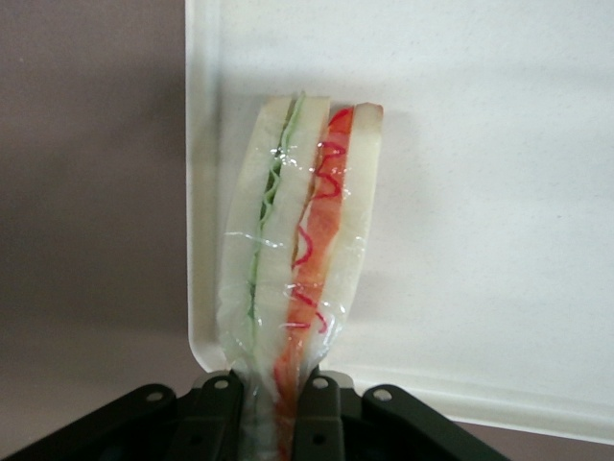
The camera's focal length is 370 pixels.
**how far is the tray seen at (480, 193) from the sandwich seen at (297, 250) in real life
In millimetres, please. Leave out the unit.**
101

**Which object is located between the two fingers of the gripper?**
The end of the wrapped sandwich is between the gripper fingers.

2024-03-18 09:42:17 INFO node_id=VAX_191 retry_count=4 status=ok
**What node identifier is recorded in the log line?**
VAX_191

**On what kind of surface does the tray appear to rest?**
A plain, brownish-grey surface.

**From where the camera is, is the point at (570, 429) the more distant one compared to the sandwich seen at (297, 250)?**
Yes

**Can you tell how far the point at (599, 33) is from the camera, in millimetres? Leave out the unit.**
146

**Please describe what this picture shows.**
A black two-fingered gripper is at one end of a plastic-wrapped sandwich with green and red fillings, over a white tray on a brownish surface.

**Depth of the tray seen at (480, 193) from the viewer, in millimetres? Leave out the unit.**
175

